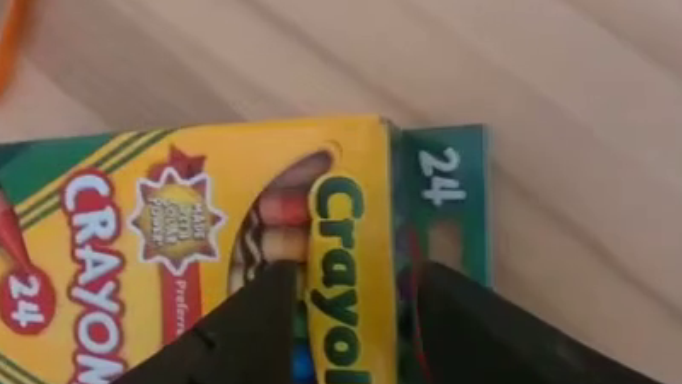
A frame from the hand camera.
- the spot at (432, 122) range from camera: 12.5 centimeters.
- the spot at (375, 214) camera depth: 10.0 centimeters.
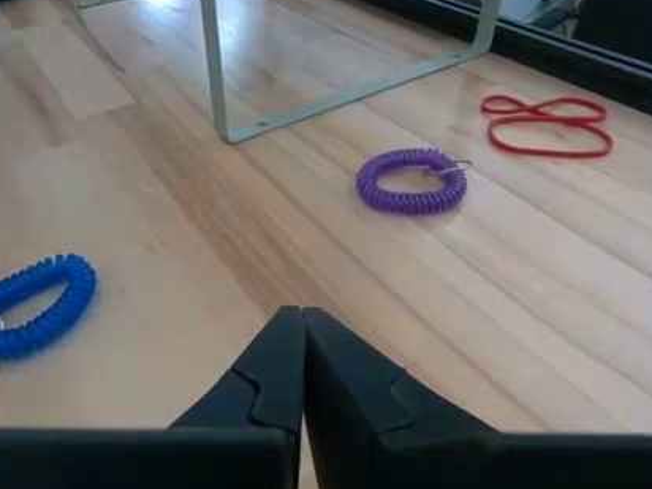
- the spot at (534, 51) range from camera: 37.7 centimeters.
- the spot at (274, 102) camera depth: 33.6 centimeters.
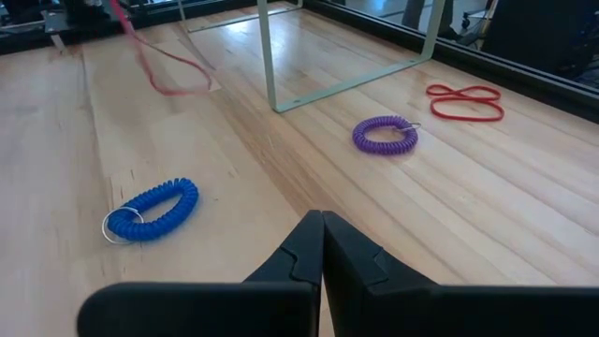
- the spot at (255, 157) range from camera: 25.1 centimeters.
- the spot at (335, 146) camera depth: 25.7 centimeters.
